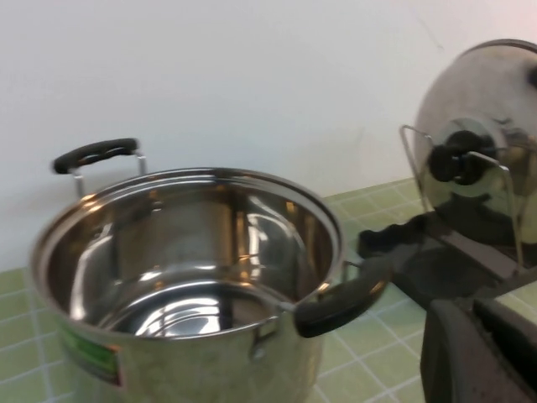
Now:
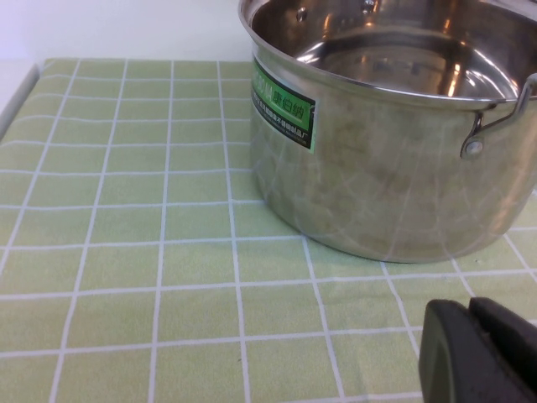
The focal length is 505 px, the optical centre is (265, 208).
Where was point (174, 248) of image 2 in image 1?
out of view
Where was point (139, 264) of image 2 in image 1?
out of view
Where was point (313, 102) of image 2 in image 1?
[115, 351]
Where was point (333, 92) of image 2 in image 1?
[129, 343]
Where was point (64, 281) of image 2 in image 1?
out of view
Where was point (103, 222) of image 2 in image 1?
out of view
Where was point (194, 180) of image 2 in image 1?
out of view
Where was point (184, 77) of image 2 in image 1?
out of view
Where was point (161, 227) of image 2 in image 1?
out of view
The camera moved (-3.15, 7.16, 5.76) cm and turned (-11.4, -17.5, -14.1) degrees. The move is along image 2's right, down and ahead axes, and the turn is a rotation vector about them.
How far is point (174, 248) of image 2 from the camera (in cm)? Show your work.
Match in image 1: out of view, so can't triangulate
Depth by eye: about 35.5 cm
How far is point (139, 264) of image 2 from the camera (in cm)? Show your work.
Match in image 1: out of view, so can't triangulate
Depth by eye: about 34.1 cm
